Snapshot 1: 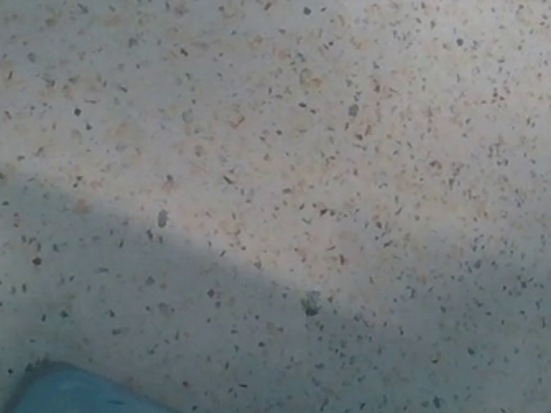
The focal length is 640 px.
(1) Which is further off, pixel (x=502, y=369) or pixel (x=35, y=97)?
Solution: pixel (x=502, y=369)
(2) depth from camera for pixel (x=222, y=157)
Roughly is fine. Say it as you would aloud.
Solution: twenty-one centimetres
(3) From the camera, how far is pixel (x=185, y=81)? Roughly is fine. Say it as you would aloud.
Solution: twenty centimetres
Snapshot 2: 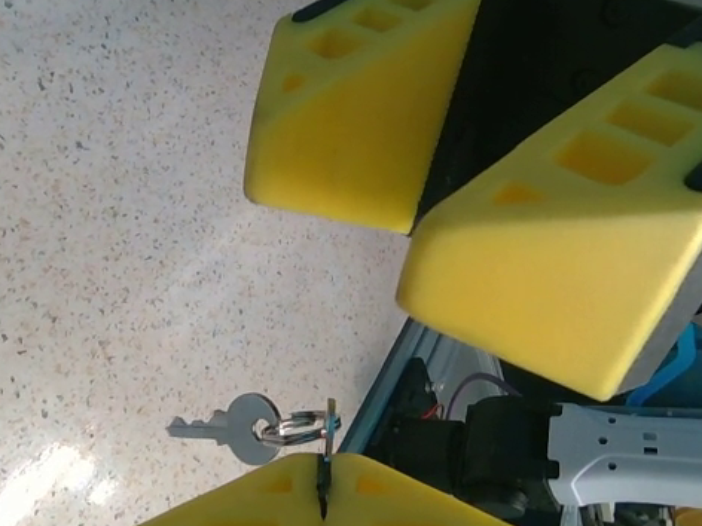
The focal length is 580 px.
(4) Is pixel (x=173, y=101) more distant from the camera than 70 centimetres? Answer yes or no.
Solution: no
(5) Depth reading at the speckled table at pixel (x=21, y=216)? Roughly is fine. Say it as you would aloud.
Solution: twenty-five centimetres
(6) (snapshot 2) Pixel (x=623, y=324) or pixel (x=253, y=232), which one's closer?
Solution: pixel (x=623, y=324)
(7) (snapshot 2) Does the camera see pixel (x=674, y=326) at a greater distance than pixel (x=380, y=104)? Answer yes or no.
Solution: no
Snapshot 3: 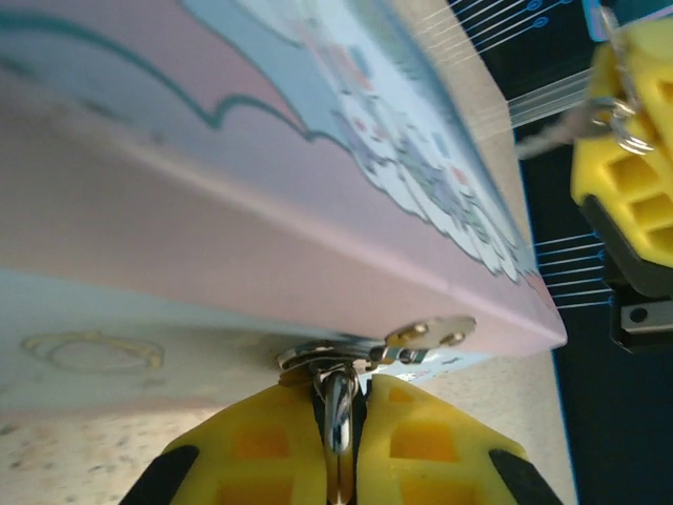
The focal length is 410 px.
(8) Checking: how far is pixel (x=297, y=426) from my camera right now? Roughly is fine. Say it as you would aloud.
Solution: seven centimetres
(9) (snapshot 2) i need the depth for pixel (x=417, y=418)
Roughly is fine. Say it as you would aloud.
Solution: fifty-two centimetres
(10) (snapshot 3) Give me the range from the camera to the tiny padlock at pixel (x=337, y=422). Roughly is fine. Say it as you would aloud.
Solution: seven centimetres
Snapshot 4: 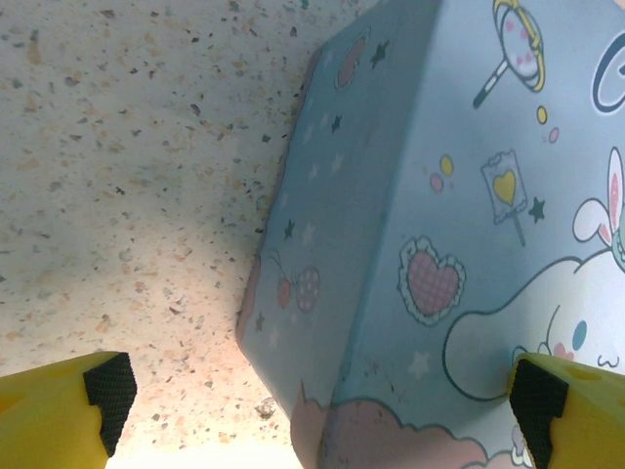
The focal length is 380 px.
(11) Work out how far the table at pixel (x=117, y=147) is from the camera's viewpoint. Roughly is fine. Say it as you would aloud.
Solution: twelve centimetres
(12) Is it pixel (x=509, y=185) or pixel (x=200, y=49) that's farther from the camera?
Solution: pixel (x=200, y=49)
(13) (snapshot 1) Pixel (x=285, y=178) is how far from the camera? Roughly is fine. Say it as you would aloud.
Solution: twenty-two centimetres
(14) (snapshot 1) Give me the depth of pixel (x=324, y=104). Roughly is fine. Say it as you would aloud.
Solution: twenty-three centimetres
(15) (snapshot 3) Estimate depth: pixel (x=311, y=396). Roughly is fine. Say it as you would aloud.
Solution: eight centimetres
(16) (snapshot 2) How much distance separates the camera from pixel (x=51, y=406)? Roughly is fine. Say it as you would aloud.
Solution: twenty-five centimetres
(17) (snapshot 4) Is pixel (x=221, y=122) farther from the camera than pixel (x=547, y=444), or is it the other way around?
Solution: pixel (x=221, y=122)
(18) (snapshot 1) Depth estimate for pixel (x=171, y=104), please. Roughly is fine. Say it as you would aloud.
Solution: twenty centimetres
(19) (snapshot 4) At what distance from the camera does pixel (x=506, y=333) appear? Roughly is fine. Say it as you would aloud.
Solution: nine centimetres
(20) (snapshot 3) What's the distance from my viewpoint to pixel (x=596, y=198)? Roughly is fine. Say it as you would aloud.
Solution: eleven centimetres
